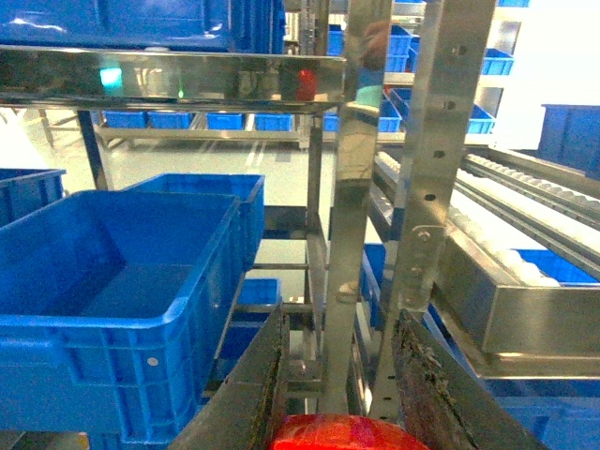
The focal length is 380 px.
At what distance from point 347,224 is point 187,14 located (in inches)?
10.22

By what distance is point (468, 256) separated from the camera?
38.1 centimetres

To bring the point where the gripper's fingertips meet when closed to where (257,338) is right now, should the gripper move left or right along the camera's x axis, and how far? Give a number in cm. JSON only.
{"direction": "left", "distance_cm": 1.9}

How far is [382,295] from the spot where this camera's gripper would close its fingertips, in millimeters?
426

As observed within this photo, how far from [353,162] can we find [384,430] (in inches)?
12.10

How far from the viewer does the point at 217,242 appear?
1.760 feet

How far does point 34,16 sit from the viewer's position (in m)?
0.359

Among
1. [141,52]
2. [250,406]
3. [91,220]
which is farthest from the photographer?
[91,220]

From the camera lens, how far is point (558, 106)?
1.037 metres

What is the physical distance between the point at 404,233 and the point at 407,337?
362 mm

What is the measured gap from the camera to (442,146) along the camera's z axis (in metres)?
0.383

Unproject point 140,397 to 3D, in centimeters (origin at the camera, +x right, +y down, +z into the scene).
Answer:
(-16.3, 16.2, 37.3)

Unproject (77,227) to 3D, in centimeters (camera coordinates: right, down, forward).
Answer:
(-43.6, -1.4, 71.9)

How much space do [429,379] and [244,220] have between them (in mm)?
705

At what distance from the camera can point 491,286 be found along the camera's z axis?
0.336 m

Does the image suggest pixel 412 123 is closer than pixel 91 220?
Yes

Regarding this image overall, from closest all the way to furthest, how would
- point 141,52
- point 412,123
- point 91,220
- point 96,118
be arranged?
1. point 141,52
2. point 412,123
3. point 91,220
4. point 96,118

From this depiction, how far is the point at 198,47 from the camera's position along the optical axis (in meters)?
0.373

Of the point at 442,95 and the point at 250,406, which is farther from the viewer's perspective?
the point at 442,95

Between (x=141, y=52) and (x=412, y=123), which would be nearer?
(x=141, y=52)

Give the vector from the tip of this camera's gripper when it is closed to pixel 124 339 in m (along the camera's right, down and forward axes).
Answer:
(-0.176, 0.075, 0.247)

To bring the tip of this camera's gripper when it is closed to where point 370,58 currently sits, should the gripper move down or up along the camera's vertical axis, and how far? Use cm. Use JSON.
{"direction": "up", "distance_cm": 17.3}

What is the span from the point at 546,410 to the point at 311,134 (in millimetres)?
823

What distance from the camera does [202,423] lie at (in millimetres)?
63

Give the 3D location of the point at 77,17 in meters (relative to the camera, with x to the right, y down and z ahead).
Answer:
(-0.219, -0.210, 0.360)

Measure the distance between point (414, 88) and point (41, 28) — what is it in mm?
368

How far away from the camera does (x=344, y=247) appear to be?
0.415 m
